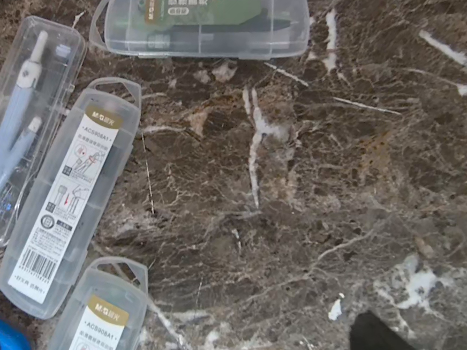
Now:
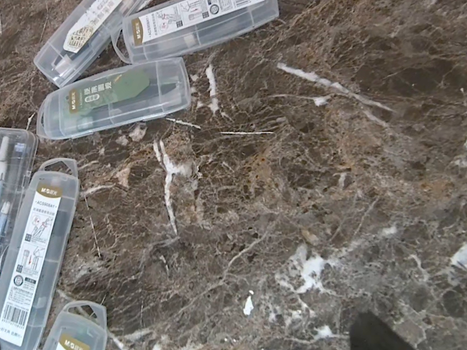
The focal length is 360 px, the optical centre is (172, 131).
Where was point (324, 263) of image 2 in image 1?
[435, 280]
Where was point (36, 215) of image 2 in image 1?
[81, 145]
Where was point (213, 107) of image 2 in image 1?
[328, 64]
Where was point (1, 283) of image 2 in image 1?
[20, 219]
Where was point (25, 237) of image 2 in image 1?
[63, 169]
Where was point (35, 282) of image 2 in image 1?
[70, 228]
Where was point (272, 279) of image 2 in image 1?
[369, 286]
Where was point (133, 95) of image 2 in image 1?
[236, 22]
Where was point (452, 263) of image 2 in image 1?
out of view
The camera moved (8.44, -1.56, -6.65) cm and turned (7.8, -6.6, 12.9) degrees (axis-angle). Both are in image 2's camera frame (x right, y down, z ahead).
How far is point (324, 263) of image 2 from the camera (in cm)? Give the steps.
Same point in image 1: (435, 280)
Lens distortion: small, but non-square pixels can throw off triangulation
Estimated depth ≈ 23.8 cm
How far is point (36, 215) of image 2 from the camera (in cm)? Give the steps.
Same point in image 1: (81, 145)
Lens distortion: small, but non-square pixels can throw off triangulation
Estimated depth ≈ 28.6 cm
